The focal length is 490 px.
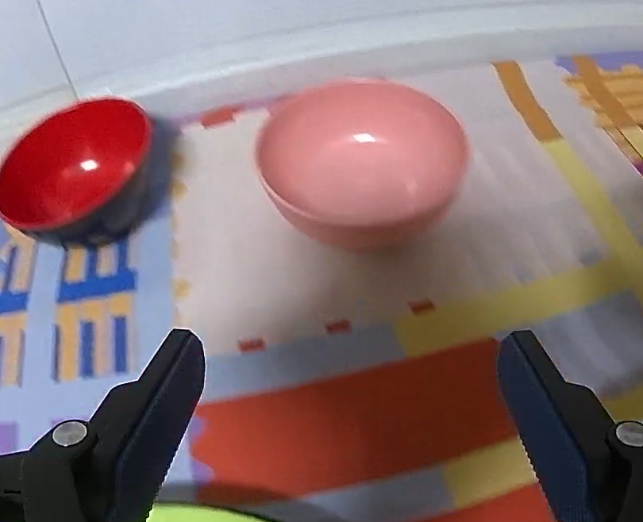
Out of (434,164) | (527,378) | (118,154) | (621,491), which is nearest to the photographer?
(621,491)

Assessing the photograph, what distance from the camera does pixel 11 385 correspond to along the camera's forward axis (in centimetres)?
25.7

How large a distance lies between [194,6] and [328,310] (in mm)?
236

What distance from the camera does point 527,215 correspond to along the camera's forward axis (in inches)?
11.86

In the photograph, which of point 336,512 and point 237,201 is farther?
point 237,201

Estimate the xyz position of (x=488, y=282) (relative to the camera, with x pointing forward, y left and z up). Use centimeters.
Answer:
(27.6, -9.8, -1.4)

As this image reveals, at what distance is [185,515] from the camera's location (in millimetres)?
191

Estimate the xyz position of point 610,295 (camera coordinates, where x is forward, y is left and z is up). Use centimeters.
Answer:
(26.2, -17.5, -2.5)

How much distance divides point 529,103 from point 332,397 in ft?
0.930

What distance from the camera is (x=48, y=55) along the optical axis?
30.9 centimetres

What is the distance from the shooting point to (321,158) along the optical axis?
0.316 metres

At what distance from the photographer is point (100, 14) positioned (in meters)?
0.296

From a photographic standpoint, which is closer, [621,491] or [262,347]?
[621,491]

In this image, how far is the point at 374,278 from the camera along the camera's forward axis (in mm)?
285

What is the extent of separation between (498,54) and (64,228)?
1.199 feet

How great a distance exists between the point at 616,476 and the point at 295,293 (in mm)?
228

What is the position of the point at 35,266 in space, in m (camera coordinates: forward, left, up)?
(0.308, 0.205, -0.009)

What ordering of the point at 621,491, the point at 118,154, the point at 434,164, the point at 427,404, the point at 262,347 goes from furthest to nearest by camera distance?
1. the point at 118,154
2. the point at 434,164
3. the point at 262,347
4. the point at 427,404
5. the point at 621,491

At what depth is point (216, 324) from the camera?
275mm

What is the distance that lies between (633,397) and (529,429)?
18.8 centimetres

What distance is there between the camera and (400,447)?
22.7 cm

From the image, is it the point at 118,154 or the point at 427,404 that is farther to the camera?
the point at 118,154

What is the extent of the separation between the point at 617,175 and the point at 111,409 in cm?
36.0
